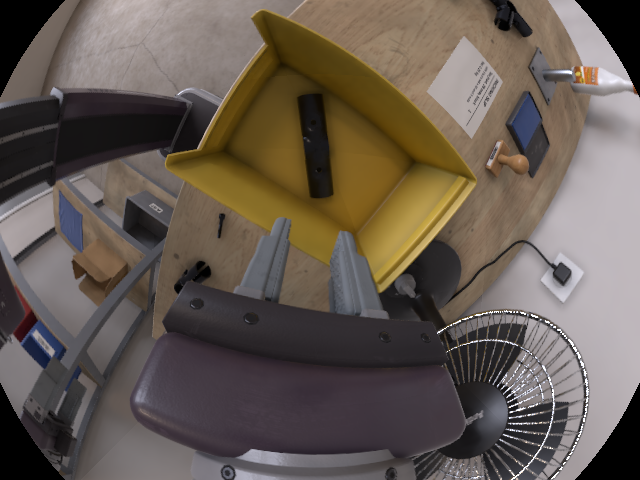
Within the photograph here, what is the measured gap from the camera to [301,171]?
0.856 ft

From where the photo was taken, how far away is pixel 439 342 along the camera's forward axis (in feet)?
0.209

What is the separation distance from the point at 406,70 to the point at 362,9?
0.110 metres

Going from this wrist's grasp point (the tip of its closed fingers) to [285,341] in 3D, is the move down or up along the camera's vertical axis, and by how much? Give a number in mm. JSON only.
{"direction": "down", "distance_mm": 27}

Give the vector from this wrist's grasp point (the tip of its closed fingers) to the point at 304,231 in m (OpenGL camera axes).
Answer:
(-0.009, 0.009, -0.051)

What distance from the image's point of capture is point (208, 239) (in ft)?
0.994

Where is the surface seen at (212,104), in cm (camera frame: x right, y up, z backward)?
(-47.5, 59.9, -71.4)

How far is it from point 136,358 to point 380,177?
1.170 metres

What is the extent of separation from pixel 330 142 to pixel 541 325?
52.8cm

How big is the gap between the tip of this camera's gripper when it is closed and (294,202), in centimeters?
11.1

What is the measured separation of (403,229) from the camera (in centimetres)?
22.0

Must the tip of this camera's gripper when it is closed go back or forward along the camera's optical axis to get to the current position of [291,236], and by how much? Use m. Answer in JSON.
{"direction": "forward", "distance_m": 0.026}

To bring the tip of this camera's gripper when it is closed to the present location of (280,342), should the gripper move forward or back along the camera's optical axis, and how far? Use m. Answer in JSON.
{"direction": "back", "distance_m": 0.101}

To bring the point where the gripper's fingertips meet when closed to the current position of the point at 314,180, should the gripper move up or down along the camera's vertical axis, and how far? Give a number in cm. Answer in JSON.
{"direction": "up", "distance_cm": 7.5}

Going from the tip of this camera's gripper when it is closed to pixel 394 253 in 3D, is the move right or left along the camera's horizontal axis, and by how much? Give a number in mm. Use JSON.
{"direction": "right", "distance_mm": 85}

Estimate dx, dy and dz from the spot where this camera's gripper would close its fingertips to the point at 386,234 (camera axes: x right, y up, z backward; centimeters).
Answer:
(8.6, 0.8, -9.0)

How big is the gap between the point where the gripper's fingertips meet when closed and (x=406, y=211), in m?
0.136

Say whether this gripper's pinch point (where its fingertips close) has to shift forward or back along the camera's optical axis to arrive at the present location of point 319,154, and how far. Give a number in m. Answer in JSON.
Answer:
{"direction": "forward", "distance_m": 0.086}

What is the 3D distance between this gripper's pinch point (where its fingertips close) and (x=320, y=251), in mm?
40

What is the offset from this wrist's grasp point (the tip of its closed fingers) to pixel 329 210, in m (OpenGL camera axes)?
(0.019, 0.041, -0.134)
